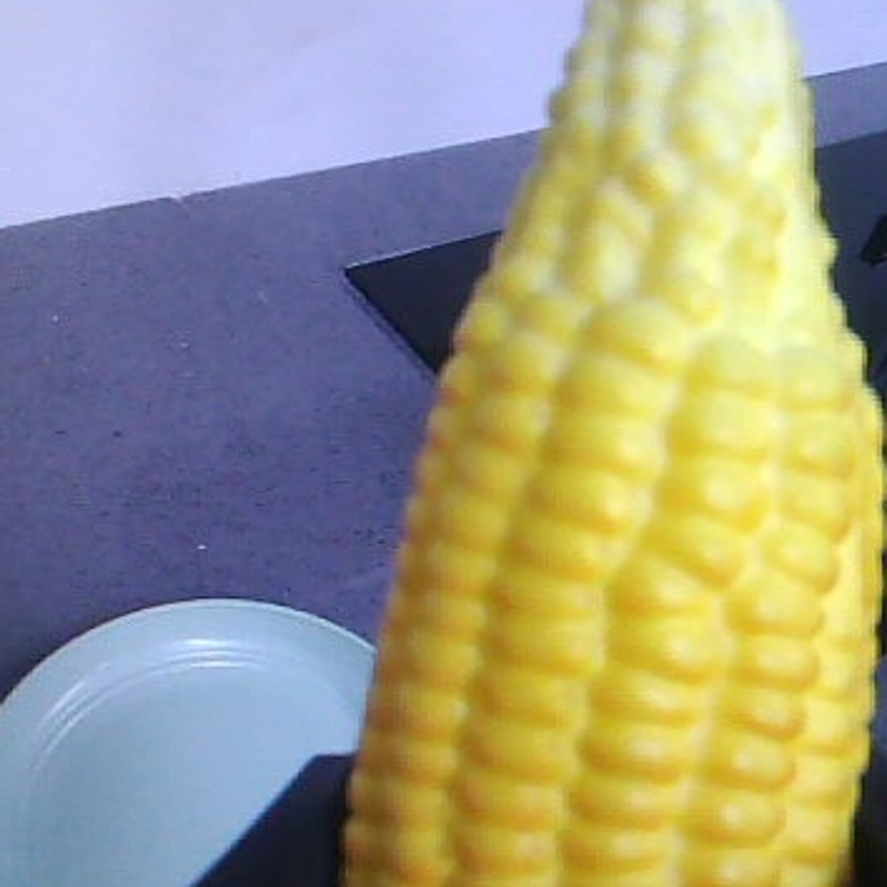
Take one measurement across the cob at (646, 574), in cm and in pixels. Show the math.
Physical size ≈ 3.8 cm
Edges: (402, 555), (877, 593)
Size in pixels = √((877 − 402)² + (593 − 555)²) = 477 px
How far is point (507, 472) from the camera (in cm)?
8.9
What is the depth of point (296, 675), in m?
0.576
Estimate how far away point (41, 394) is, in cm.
66.1
